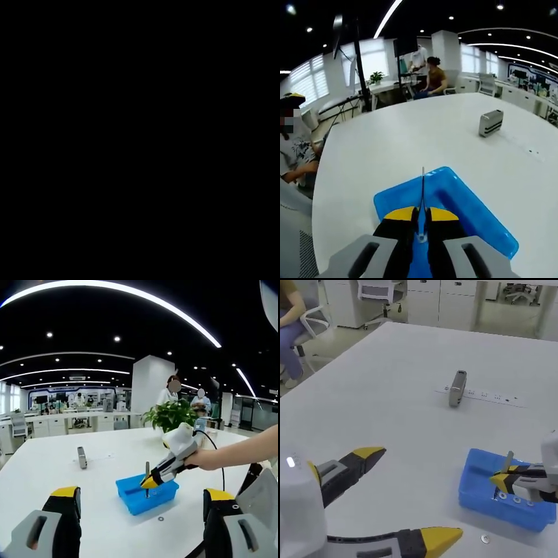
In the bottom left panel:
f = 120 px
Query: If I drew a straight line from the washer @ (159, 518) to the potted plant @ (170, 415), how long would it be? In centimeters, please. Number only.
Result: 61.0
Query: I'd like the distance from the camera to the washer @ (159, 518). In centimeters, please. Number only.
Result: 23.8
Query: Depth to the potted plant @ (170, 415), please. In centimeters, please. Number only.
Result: 75.7
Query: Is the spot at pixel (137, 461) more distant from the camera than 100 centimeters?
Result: No.
